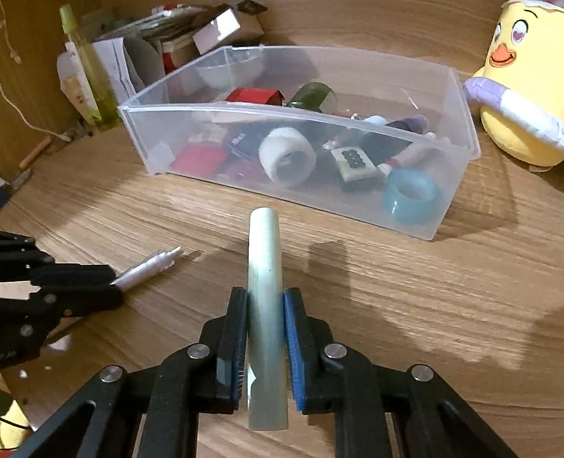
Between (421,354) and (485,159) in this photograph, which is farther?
(485,159)

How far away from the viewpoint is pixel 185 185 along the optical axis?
0.237m

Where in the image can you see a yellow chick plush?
(537, 92)

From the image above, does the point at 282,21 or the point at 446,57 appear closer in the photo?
the point at 446,57

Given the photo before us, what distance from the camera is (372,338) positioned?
0.135 metres

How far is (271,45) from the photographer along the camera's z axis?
1.178 ft

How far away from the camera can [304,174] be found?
17.8cm

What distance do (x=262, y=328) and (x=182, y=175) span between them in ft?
0.593

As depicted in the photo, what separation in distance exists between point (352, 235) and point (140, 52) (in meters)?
0.344

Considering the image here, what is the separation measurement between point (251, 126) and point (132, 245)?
0.125 m

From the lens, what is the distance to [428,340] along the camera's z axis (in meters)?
0.128

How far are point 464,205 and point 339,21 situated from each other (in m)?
0.287

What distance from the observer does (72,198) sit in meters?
0.253

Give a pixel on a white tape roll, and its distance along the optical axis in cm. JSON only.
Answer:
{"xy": [287, 154], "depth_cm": 17.0}

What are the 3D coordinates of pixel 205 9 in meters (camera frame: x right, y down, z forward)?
(-0.102, -0.313, 0.303)

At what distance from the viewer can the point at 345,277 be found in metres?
0.161

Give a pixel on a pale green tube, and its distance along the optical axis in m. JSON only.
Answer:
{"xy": [265, 290], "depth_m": 0.118}

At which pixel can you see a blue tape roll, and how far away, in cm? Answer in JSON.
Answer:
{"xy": [409, 198], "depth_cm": 15.3}

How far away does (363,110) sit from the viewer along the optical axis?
0.904 ft

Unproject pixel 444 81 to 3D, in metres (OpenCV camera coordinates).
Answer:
(0.158, -0.139, 0.210)

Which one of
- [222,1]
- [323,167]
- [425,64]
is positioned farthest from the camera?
[222,1]
